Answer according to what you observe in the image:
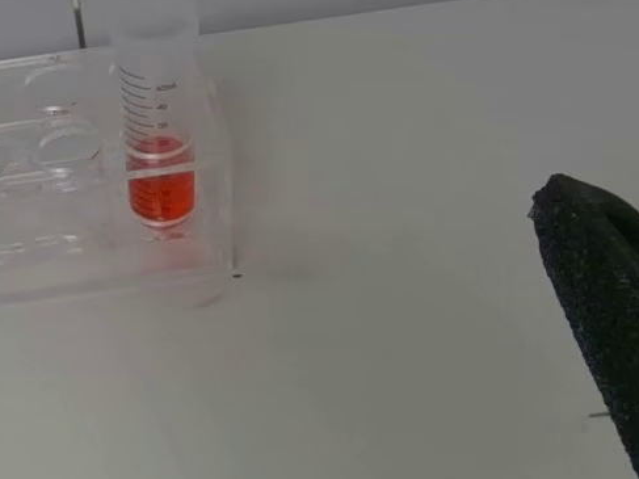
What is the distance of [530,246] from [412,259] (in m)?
0.06

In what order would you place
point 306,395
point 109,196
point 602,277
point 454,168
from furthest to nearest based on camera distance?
point 454,168 > point 109,196 > point 306,395 > point 602,277

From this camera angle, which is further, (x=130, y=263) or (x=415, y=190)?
(x=415, y=190)

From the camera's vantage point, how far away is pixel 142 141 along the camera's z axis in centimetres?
31.0

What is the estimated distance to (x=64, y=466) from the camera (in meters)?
0.32

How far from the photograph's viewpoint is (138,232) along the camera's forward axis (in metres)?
0.36

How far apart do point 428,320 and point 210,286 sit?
95 mm

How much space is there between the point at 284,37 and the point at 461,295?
0.688 ft

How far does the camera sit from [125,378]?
1.138ft

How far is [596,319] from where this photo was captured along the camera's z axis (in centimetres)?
11.1

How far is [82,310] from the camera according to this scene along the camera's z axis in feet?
1.21

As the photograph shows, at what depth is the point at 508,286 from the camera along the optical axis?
0.40 m

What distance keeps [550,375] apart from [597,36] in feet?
0.82

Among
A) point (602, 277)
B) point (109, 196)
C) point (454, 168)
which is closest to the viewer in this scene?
point (602, 277)

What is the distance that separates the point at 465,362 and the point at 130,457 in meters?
0.14

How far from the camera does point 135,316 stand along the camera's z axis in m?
0.37

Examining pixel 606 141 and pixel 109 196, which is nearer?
pixel 109 196

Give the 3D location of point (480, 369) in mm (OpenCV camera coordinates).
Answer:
(63, 53, 368)

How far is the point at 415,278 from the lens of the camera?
399mm

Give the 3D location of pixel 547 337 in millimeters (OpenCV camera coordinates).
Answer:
(92, 41, 382)

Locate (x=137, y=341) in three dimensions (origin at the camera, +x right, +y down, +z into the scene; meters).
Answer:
(-0.079, 0.045, 0.360)

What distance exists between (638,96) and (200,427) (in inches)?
12.12
